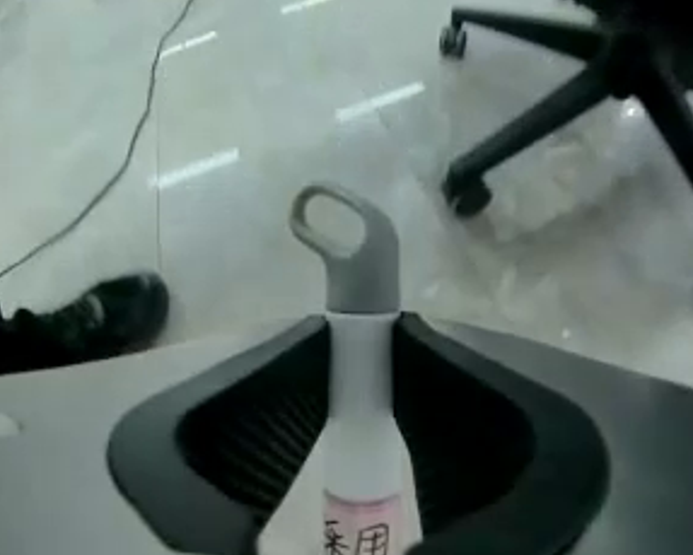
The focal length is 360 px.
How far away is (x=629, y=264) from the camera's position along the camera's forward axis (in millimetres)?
443

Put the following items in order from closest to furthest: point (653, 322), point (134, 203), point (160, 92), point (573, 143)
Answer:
point (653, 322) → point (573, 143) → point (134, 203) → point (160, 92)

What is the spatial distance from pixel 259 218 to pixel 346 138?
0.203 meters

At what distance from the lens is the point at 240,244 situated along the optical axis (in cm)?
55.5

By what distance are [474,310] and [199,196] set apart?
47.0cm

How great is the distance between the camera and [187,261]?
1.835ft

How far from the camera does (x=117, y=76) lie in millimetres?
808

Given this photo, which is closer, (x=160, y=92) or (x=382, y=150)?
(x=382, y=150)

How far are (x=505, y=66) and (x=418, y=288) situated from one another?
503mm

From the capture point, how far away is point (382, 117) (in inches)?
23.91

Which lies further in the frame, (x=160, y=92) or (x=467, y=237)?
(x=160, y=92)

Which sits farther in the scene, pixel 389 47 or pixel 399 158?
pixel 389 47

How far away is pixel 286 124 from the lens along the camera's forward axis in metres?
0.637

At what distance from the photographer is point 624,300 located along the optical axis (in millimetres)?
430

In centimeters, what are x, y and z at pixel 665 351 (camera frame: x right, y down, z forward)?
(39.7, 12.7, 39.7)

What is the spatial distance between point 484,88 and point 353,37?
13.56 inches

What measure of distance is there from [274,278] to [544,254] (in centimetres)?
37.7

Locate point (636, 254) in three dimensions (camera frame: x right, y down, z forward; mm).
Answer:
(408, -4, 444)

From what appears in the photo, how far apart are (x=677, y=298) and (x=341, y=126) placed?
598mm

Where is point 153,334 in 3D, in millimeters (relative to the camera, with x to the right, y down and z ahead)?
(-268, 92, 512)

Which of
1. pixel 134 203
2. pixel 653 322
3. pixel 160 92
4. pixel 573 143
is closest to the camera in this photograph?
pixel 653 322

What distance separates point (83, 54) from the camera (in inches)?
35.57

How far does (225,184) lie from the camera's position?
605 mm
